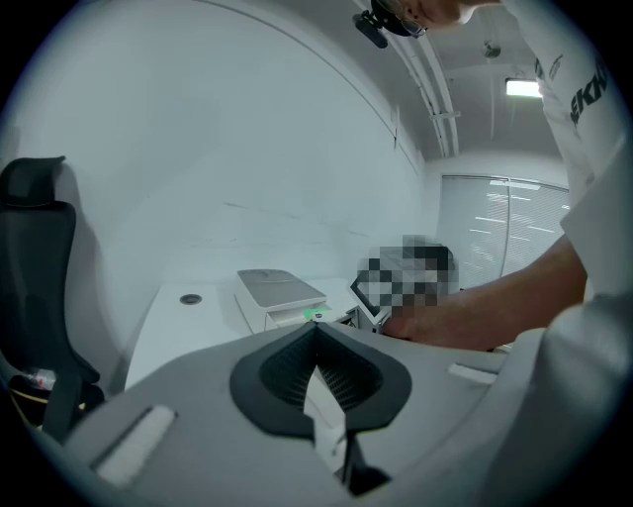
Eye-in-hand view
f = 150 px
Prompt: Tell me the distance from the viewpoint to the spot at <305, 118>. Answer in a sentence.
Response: The z-distance from the camera to the spot at <305, 118> is 60.4 centimeters.

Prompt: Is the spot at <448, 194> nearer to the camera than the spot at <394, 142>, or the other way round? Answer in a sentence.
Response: In the comparison between the spot at <394, 142> and the spot at <448, 194>, the closer to the camera is the spot at <394, 142>.

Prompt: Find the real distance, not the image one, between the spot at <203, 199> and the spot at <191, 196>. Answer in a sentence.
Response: The distance of the spot at <203, 199> from the spot at <191, 196> is about 4.3 centimeters.

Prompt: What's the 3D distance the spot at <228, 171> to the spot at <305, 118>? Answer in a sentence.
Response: The spot at <305, 118> lies at a distance from the spot at <228, 171> of about 48.0 centimeters.

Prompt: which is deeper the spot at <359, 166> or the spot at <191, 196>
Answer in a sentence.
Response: Of the two, the spot at <359, 166> and the spot at <191, 196>, the farther is the spot at <359, 166>.

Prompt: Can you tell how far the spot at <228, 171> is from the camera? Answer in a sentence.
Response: Measured from the camera, the spot at <228, 171> is 46.8 centimeters away.

